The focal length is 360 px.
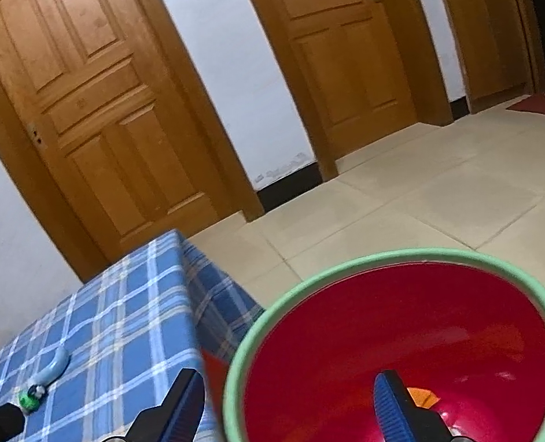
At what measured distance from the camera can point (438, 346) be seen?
31.7 centimetres

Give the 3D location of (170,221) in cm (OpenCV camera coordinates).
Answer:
(-54.1, -1.1, 186.3)

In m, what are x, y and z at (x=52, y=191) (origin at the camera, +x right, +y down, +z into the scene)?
(-1.103, -0.194, 1.557)

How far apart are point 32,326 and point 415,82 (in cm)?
225.2

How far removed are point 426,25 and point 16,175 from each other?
7.347 ft

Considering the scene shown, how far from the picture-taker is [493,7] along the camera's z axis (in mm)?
1758

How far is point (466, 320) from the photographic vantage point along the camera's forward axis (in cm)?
27.7

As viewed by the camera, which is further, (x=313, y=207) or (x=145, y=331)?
(x=313, y=207)

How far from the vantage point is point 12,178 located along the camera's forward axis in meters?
1.309

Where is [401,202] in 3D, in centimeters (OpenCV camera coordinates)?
(52.3, -8.7, 139.7)

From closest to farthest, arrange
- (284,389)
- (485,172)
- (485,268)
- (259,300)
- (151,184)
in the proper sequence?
(485,268) < (284,389) < (259,300) < (485,172) < (151,184)

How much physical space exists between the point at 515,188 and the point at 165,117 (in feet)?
5.265

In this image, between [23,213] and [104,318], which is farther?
[23,213]

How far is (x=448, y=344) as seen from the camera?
0.308 metres

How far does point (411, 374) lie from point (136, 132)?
168.5 cm

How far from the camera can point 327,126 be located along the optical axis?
1.975 m

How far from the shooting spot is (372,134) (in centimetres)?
208.7

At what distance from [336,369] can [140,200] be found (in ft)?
5.465

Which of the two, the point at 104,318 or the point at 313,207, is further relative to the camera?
the point at 313,207

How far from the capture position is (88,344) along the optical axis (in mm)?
343

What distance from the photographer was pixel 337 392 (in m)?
0.336

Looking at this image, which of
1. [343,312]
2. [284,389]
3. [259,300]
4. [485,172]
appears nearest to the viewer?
[284,389]

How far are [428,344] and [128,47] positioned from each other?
5.825ft
